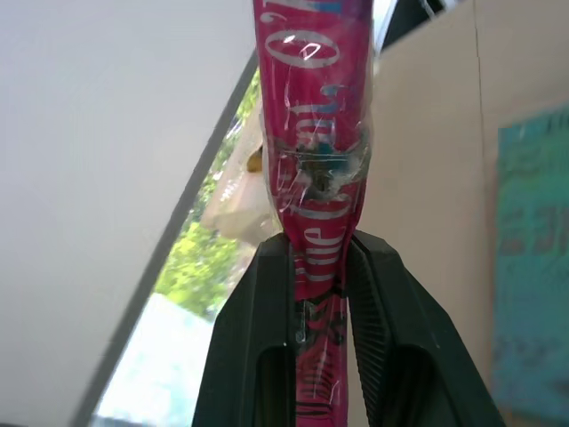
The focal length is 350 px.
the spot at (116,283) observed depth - 0.612 m.
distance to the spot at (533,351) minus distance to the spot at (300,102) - 0.153 m.
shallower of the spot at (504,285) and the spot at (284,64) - The spot at (284,64).
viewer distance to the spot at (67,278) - 0.563 m.
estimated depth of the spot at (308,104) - 0.072 m.
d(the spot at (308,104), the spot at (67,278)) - 0.625 m.
